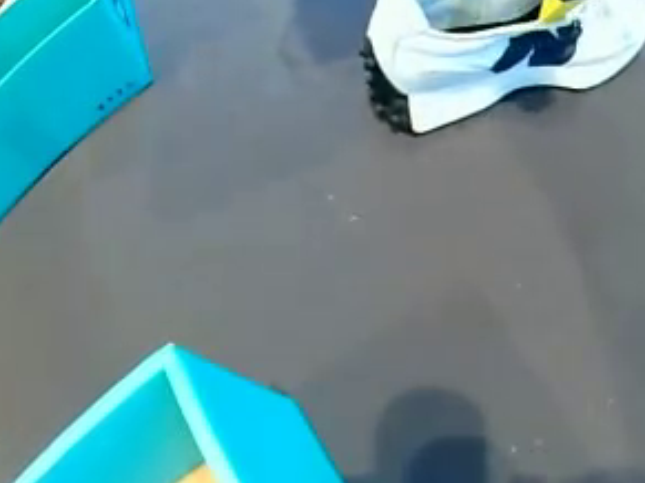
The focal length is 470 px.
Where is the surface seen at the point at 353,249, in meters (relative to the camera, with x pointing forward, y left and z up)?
(0.339, -0.022, -0.006)

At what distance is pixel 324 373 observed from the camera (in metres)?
0.30

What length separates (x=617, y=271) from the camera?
11.05 inches

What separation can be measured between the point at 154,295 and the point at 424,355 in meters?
0.23

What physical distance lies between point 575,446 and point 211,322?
0.27m

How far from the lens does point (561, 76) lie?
354 mm

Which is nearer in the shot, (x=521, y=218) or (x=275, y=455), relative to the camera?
(x=275, y=455)

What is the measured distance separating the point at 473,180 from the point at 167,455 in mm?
282

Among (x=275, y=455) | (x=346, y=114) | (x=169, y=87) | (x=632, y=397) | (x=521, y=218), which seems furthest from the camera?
(x=169, y=87)

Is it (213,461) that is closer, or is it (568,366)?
(213,461)

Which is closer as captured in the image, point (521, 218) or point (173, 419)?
point (173, 419)

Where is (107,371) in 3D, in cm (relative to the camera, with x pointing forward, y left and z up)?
(35.7, 18.7, -9.2)

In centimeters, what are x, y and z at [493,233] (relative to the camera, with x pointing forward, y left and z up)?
(31.7, -11.9, 0.8)

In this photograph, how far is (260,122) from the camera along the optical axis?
1.402 feet

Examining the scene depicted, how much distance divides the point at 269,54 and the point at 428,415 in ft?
1.29

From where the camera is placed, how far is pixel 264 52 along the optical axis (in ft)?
1.58

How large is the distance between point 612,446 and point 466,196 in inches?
8.12

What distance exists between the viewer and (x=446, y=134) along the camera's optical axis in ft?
1.21

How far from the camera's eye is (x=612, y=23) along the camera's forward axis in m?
0.33

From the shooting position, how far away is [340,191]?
1.201 feet

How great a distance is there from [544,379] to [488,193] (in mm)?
144

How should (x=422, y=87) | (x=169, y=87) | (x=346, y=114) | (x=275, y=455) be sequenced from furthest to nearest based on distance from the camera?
(x=169, y=87) → (x=346, y=114) → (x=422, y=87) → (x=275, y=455)

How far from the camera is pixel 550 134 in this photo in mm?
347
